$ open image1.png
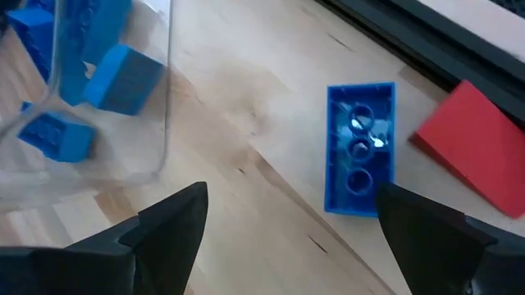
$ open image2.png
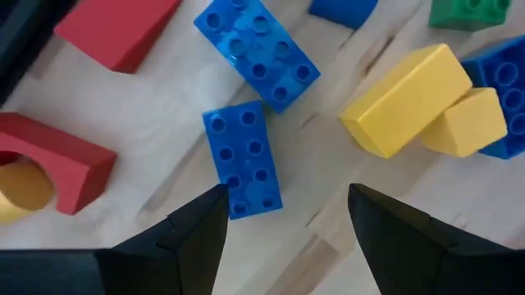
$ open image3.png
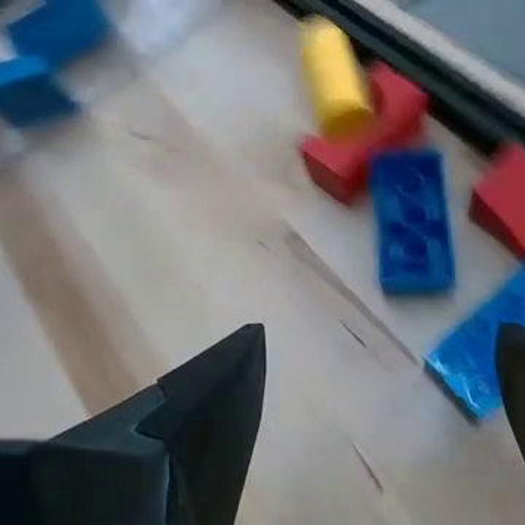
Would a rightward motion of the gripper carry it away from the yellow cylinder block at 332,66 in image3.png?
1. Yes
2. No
1.
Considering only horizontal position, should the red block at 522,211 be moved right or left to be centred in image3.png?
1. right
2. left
2.
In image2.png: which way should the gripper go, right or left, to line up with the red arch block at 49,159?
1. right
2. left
2.
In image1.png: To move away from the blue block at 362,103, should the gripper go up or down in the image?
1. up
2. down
2.
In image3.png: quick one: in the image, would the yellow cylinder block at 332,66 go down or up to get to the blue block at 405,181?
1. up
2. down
2.
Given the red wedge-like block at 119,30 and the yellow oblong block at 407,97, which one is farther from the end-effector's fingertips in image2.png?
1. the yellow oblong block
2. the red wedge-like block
2.
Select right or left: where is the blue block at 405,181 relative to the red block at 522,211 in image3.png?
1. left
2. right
1.
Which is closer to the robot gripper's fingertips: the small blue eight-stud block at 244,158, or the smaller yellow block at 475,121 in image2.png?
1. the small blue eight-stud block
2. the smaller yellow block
1.
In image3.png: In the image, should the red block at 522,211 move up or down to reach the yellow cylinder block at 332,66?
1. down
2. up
2.
